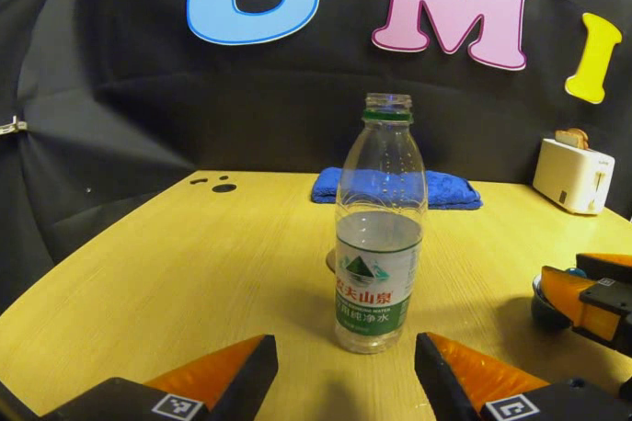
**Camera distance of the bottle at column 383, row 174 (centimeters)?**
17.3cm

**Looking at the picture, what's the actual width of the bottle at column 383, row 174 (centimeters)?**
5.6cm

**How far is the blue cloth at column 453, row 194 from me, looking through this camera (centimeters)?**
54.3cm

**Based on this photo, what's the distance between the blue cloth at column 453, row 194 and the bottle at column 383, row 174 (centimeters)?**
41.2cm

